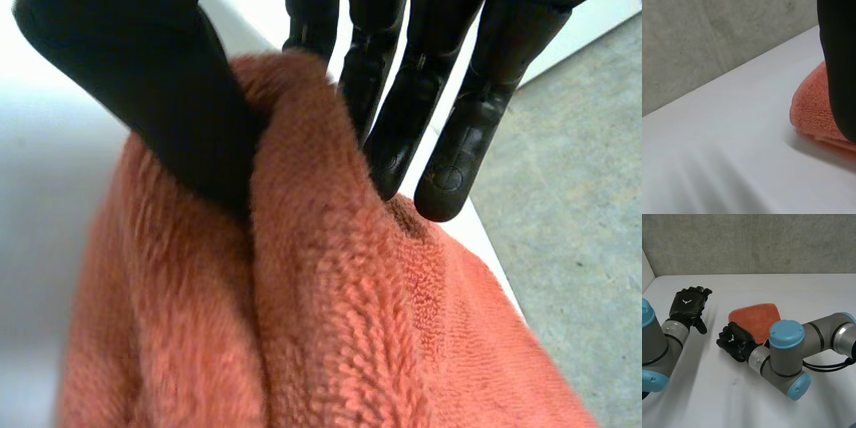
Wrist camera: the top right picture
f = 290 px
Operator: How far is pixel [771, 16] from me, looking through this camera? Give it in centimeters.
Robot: 69.7
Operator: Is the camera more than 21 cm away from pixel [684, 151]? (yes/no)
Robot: yes
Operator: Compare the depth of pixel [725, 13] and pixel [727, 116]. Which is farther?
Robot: pixel [725, 13]
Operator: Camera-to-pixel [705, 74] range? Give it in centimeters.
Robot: 66.0
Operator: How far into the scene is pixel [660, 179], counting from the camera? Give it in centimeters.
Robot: 35.7
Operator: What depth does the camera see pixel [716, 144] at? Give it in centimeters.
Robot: 39.3
